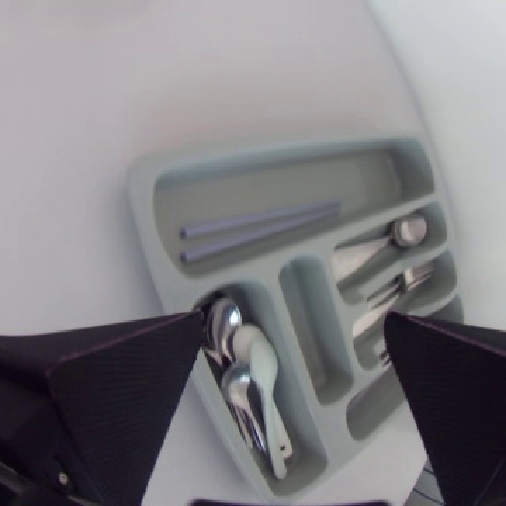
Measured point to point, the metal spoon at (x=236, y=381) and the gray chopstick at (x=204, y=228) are 111 mm apart.
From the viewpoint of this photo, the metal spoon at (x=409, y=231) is 387 mm away.
